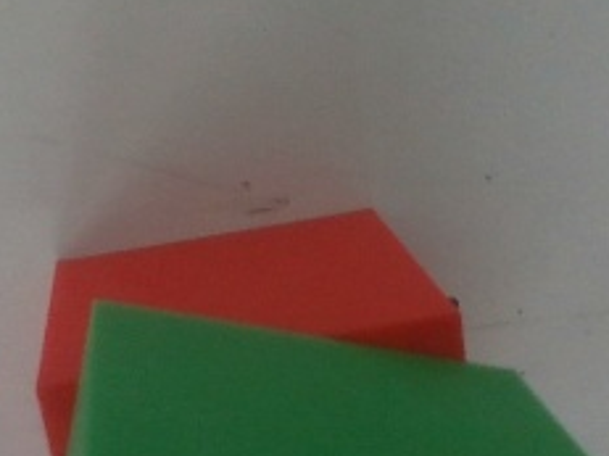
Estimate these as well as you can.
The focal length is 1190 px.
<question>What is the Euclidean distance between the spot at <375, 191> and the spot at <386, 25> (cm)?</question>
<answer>2.4 cm</answer>
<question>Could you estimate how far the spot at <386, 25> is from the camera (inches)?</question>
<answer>6.8 in</answer>
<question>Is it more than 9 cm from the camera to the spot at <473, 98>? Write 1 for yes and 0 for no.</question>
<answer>1</answer>
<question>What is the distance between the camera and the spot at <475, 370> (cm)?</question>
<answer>15.3 cm</answer>
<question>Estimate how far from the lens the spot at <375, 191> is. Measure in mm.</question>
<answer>180 mm</answer>
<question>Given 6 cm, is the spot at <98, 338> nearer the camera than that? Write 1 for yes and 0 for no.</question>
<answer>0</answer>
